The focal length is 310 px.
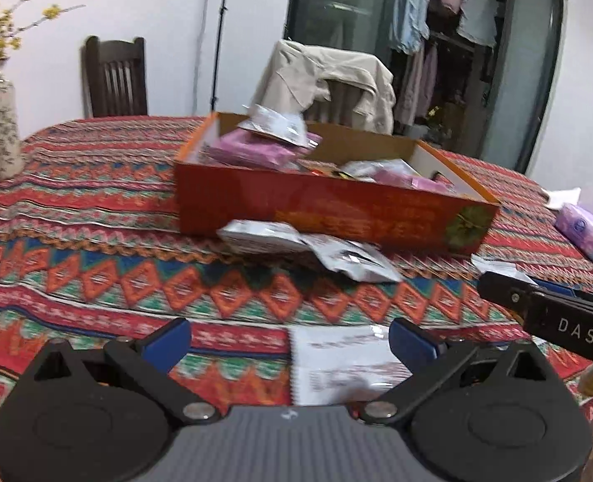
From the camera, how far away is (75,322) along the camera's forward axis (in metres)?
0.17

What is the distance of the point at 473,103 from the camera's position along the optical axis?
3.20 m

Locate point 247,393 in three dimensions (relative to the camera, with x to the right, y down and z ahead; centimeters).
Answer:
(-2.7, 8.6, 16.0)

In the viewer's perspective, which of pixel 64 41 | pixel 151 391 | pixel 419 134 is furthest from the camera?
pixel 419 134

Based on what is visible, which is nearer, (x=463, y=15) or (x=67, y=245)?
(x=67, y=245)

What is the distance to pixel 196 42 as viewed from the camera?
1455mm

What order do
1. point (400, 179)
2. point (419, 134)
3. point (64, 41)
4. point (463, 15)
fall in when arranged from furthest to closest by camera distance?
point (419, 134) → point (463, 15) → point (64, 41) → point (400, 179)

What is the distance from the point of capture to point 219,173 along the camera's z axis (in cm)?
24.2

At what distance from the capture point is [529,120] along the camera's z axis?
6.798 feet

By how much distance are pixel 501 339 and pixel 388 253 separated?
5.52 inches

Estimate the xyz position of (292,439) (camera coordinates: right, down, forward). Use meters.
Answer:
(-0.001, 0.038, 0.051)

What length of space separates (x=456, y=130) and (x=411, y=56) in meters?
1.33

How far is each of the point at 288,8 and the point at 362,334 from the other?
204.5 centimetres

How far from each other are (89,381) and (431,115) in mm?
4218

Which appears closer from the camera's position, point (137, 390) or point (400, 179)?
point (137, 390)

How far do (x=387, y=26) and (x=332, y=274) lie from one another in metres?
2.14

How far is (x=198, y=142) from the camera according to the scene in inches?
12.24

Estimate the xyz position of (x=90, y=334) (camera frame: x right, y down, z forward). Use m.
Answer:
(-0.136, 0.062, 0.166)

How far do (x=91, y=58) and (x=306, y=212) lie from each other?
826 mm

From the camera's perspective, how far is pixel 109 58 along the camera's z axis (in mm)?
705

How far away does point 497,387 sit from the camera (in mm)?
58

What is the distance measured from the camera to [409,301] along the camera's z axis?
0.24 meters

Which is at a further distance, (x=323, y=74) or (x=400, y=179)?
(x=323, y=74)
